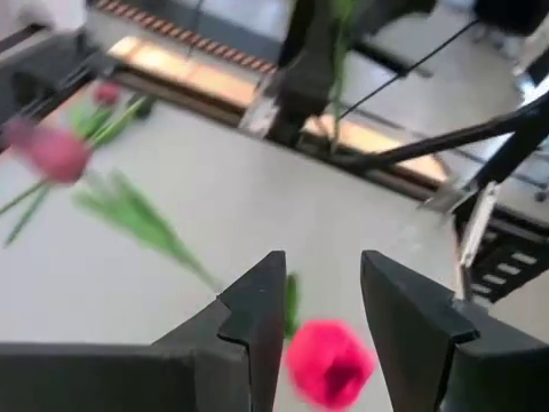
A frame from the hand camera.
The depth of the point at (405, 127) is 98.4 inches.
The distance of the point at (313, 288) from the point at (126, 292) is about 9.4 inches.
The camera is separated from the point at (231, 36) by 103.3 inches.
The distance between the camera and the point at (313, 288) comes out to 20.1 inches.
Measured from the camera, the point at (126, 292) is 17.5 inches away.
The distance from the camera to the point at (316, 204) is 24.1 inches.
